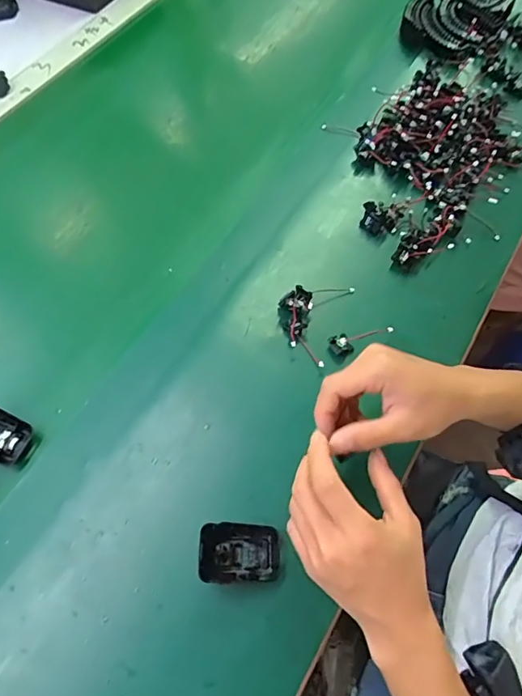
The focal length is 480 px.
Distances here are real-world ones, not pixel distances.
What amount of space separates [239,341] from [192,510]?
175 mm

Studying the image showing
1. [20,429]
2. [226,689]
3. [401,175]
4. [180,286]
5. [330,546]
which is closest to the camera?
[330,546]

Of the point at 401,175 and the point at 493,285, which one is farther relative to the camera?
the point at 401,175

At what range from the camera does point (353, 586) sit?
0.330 meters

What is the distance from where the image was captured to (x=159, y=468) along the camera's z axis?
0.453 m

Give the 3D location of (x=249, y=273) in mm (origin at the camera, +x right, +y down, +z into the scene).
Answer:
(-13, -84, 542)

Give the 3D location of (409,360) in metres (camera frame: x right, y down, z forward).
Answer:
(0.114, 0.010, 0.372)

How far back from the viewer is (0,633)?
0.392 meters

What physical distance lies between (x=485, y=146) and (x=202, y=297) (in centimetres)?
40.4

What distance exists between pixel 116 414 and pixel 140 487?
2.93 inches

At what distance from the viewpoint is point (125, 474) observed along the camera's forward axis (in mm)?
449

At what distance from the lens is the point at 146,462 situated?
0.455 m

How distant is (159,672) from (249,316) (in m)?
0.330

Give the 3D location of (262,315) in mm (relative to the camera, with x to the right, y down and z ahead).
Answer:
(2, -36, 525)

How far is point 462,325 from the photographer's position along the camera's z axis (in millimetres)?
517

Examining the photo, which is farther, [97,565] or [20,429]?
[20,429]

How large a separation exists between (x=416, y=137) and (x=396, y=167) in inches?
1.70

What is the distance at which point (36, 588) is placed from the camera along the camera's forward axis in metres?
0.407

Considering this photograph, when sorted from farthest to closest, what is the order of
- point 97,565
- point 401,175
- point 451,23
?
point 451,23 → point 401,175 → point 97,565

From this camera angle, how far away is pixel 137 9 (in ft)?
2.710

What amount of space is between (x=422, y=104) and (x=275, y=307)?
1.063 feet

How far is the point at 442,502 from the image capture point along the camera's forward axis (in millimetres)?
555

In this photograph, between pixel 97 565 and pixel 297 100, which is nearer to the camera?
pixel 97 565
